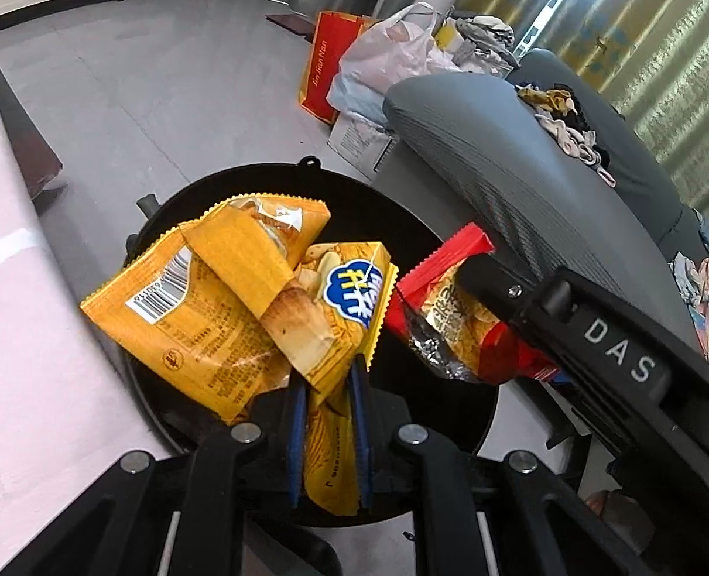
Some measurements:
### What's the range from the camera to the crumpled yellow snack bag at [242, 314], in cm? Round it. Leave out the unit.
12

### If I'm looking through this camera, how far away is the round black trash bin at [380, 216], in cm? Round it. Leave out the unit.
27

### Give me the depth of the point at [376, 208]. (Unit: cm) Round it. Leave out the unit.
26

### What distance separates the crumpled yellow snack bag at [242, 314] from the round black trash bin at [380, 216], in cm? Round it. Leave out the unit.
17

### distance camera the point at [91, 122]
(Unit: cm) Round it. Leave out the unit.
67

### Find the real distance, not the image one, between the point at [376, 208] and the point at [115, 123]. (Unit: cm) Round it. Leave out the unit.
85

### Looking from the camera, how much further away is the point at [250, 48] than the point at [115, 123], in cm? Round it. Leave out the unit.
49

